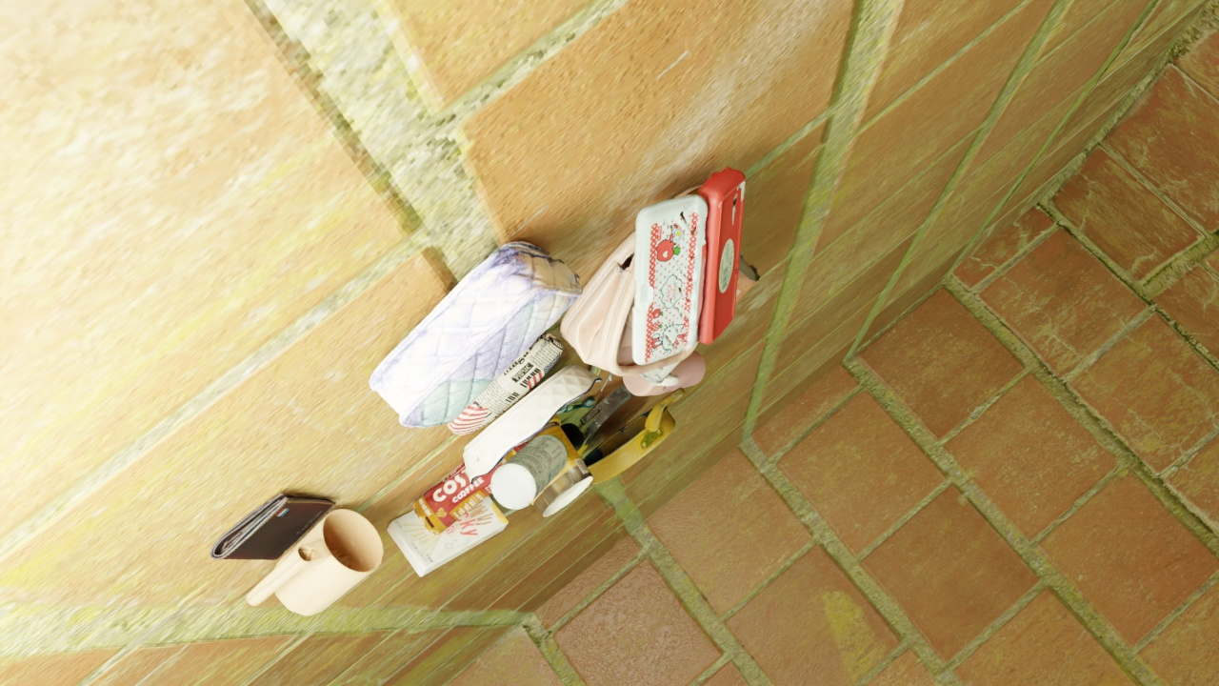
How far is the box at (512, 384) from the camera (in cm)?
100.7
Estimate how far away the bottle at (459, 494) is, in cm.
119.7
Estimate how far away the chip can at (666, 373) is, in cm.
123.7
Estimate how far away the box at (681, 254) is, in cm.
94.8
